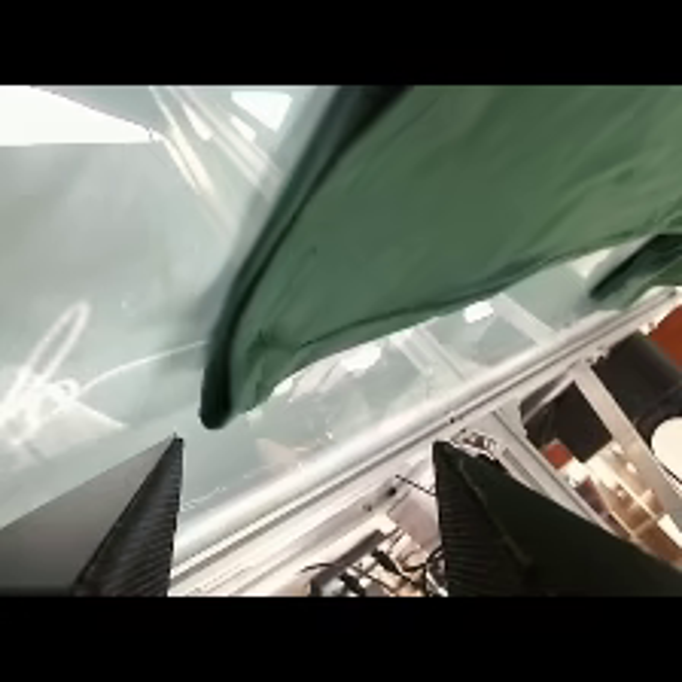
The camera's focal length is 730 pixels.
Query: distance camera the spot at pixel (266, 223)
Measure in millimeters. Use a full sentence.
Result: From the viewpoint of this photo, the spot at pixel (266, 223) is 178 millimeters away.
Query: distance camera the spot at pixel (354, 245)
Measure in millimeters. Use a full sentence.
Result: From the viewpoint of this photo, the spot at pixel (354, 245) is 215 millimeters away.
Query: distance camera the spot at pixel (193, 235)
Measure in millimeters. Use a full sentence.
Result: From the viewpoint of this photo, the spot at pixel (193, 235) is 163 millimeters away.
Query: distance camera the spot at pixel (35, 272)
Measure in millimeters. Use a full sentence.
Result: From the viewpoint of this photo, the spot at pixel (35, 272) is 140 millimeters away.
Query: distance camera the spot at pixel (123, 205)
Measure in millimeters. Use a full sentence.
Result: From the viewpoint of this photo, the spot at pixel (123, 205) is 141 millimeters away.
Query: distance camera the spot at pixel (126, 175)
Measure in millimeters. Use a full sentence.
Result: From the viewpoint of this photo, the spot at pixel (126, 175) is 135 millimeters away.
